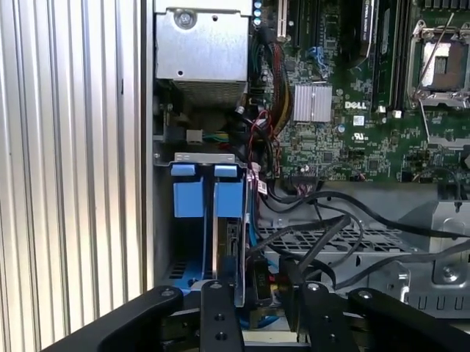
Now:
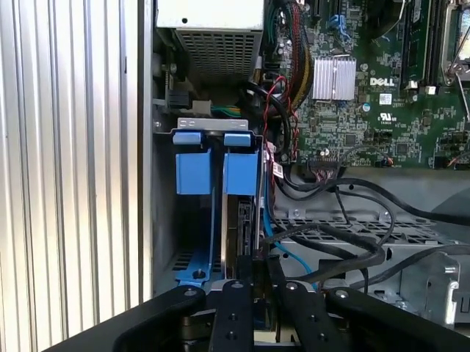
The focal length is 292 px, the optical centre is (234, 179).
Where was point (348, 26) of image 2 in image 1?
[325, 55]
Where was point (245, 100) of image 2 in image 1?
[232, 123]
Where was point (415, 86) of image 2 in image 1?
[383, 110]
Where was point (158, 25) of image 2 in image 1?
[157, 77]
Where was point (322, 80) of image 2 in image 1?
[302, 104]
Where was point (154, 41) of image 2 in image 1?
[154, 87]
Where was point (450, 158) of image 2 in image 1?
[415, 172]
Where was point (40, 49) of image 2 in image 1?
[42, 72]
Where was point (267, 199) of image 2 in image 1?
[253, 214]
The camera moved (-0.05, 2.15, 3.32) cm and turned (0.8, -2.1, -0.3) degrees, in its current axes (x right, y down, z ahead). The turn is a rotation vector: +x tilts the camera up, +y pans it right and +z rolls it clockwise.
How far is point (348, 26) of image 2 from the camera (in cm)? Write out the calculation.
Same point in image 1: (325, 55)
Lens distortion: small
Without the rotation = (325, 55) rotated by (-0.8, 2.1, 0.3) degrees = (337, 59)
Parallax in y = 59 − 26 = 33 px
Pixels from centre = 59 − 179 = -120 px
Depth = (focal length × move down − pixels from centre × move ahead) ÷ parallax = (292 × 2.15 − (-120) × 3.32) ÷ 33 = (627.8 − (-398.4)) ÷ 33 = 1026.2 ÷ 33 = 31.1 cm
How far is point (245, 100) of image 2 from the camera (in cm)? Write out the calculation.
Same point in image 1: (232, 123)
Lens distortion: small
Without the rotation = (232, 123) rotated by (-0.8, 2.1, 0.3) degrees = (243, 127)
Parallax in y = 127 − 100 = 27 px
Pixels from centre = 127 − 179 = -52 px
Depth = (focal length × move down − pixels from centre × move ahead) ÷ parallax = (292 × 2.15 − (-52) × 3.32) ÷ 27 = (627.8 − (-172.64)) ÷ 27 = 800.44 ÷ 27 = 29.6 cm
